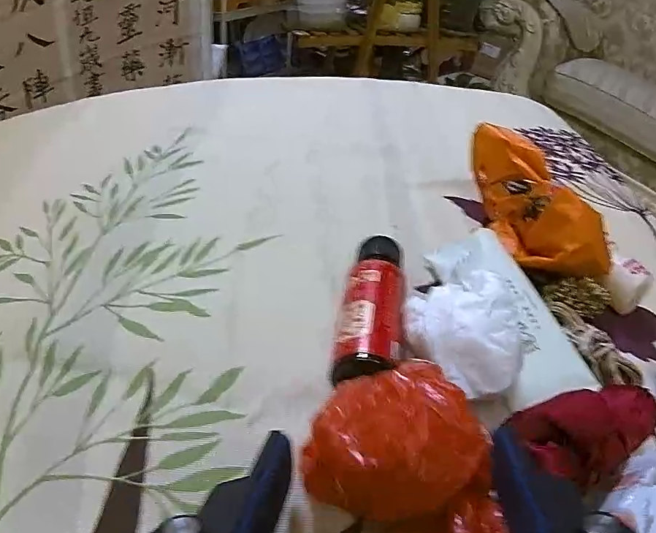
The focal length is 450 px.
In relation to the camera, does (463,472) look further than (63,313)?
No

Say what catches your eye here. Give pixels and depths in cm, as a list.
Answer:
- tablecloth (93, 275): 19.4 cm
- crumpled red plastic bag (396, 447): 9.1 cm

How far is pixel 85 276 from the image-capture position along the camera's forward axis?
193 mm

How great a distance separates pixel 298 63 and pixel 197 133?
1.25 m

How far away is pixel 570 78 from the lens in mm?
1260

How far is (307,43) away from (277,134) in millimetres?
908

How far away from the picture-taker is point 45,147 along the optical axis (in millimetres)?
304

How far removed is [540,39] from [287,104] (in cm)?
136.8

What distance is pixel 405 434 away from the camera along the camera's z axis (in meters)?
0.09

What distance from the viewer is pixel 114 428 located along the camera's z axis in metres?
0.14

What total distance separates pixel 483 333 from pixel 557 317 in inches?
2.26

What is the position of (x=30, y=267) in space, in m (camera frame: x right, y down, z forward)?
(-0.157, -0.005, 0.197)

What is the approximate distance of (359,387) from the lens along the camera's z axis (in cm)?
10.7

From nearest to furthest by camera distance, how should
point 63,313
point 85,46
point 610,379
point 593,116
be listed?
point 610,379 < point 63,313 < point 85,46 < point 593,116

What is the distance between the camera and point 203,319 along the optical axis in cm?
17.5

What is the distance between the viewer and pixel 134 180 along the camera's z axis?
257 millimetres

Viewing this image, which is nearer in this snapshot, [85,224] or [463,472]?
[463,472]

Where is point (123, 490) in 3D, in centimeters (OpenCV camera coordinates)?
(-6.9, 6.8, 12.0)
